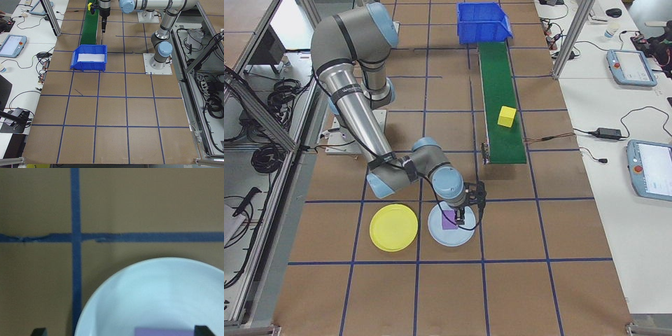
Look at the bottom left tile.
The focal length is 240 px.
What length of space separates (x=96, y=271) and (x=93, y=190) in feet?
0.284

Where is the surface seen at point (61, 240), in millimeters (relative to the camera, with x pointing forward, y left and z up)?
(257, 55, 12)

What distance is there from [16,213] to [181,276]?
7.42 inches

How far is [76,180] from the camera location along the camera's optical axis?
0.256 m

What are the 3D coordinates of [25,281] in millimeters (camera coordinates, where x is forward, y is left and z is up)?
(260, 95, -32)

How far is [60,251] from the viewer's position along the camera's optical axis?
256 millimetres

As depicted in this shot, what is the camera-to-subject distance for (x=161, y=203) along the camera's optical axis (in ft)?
0.811

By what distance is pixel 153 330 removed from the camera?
0.244 meters

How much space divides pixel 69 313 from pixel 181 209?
0.159m

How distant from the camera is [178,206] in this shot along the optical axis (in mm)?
245

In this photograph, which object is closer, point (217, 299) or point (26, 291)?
point (217, 299)

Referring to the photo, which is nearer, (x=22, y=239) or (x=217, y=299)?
(x=217, y=299)

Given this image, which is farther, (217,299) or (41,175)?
(41,175)

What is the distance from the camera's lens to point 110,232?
0.826ft

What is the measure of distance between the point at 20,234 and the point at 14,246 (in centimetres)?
1.5

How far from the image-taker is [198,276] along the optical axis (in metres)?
0.237

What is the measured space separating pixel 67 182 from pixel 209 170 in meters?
0.147

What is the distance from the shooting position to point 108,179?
0.827ft

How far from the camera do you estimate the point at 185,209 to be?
0.245 metres

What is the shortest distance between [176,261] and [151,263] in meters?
0.023

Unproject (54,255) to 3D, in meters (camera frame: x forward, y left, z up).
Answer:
(0.257, 0.062, -0.004)
